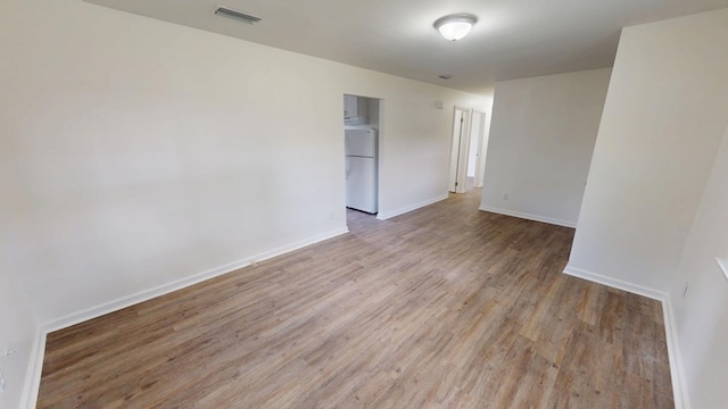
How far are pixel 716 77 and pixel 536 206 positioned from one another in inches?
112

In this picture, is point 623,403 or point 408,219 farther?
point 408,219

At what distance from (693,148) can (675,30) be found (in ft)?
3.12

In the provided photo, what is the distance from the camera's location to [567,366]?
176 cm

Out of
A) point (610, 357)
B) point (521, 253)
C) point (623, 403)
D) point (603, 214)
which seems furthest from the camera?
point (521, 253)

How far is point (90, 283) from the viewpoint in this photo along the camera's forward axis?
7.15ft

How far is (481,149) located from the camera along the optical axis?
7.23m

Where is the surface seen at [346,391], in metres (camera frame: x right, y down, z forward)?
(-0.10, 1.11, 1.60)

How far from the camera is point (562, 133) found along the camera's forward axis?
4234mm

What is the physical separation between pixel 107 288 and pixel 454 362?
282cm

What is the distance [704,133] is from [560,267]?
164 cm

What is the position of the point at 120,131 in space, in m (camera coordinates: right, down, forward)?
(-1.93, -0.58, 2.13)

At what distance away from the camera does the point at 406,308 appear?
235 centimetres

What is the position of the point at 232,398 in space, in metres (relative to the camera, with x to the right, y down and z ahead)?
(-0.76, 1.12, 1.56)

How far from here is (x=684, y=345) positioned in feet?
5.71

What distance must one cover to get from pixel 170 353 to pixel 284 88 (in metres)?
2.67

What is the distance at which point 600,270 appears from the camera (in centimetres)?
276

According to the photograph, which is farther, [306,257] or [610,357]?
[306,257]

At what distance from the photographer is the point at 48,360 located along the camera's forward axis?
1.81 m

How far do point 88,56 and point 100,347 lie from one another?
2093 millimetres

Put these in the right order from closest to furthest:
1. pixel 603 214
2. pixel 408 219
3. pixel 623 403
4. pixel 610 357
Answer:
pixel 623 403, pixel 610 357, pixel 603 214, pixel 408 219

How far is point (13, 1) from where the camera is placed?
65.5 inches

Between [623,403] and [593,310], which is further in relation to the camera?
[593,310]
